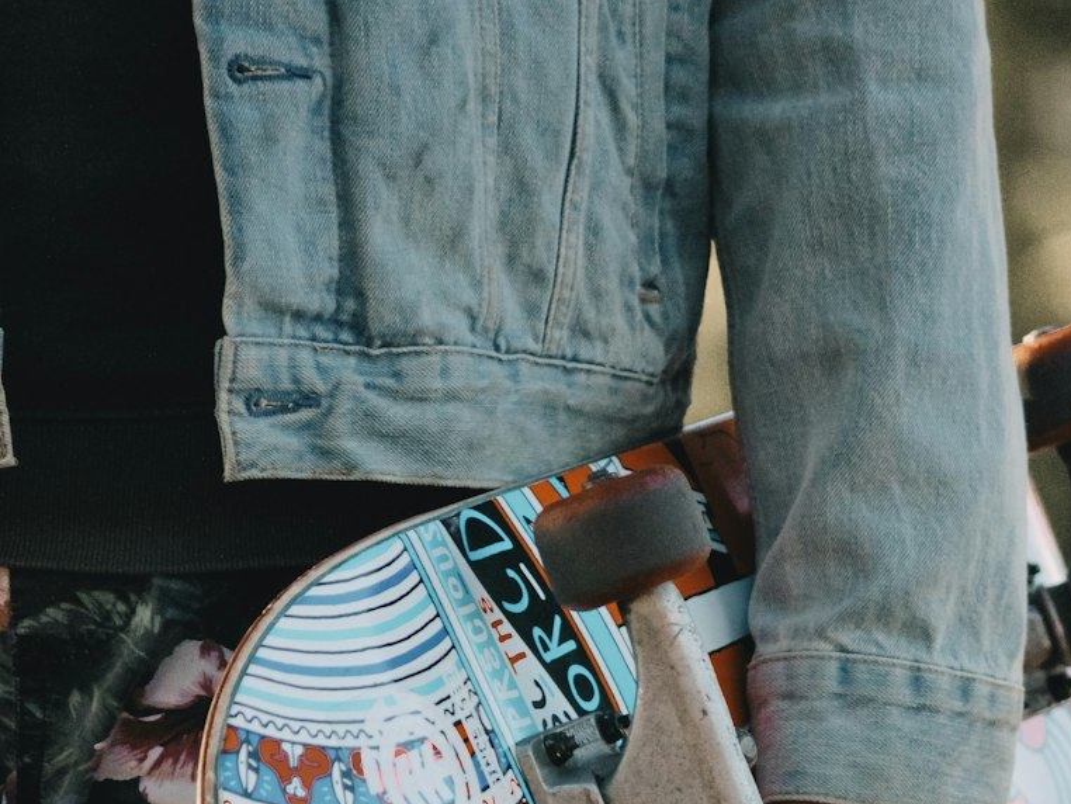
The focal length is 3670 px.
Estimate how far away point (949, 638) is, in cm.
137.2
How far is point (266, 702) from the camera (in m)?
1.28
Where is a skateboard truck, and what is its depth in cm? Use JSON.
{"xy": [682, 770], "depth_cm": 130.4}
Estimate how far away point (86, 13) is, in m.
1.30
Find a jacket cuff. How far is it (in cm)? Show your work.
Location: (886, 737)
Edge pixels: (751, 711), (1014, 761)
Apparent size = √((1014 − 751)² + (761 − 711)²) = 268 px
Actual size ≈ 9.9 cm
Depth = focal length × actual size / apparent size = 3670 × 9.9 / 268 = 135.6 cm
